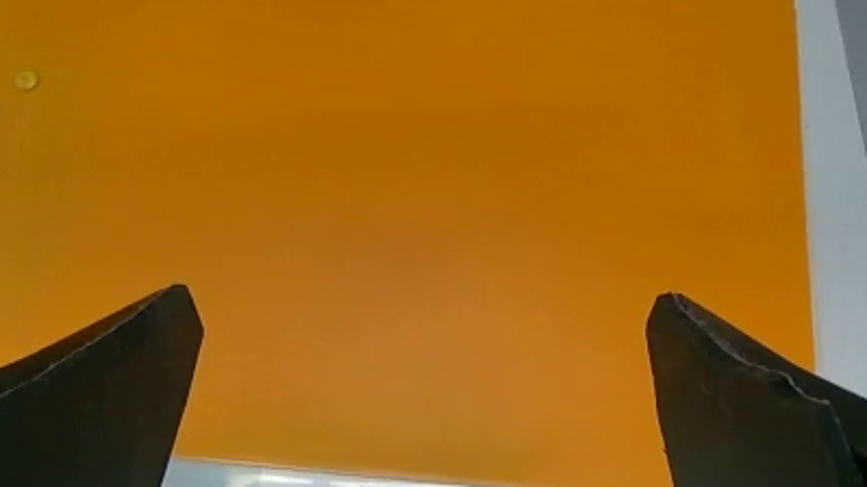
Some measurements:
Determine the axial distance between the fingertips and the orange folder at column 370, row 196. In centimetres, please.

11.9

Compute the lateral displacement of the orange folder at column 370, row 196 from the center of the fingertips. In centimetres, please. Count left as positive.

2.6

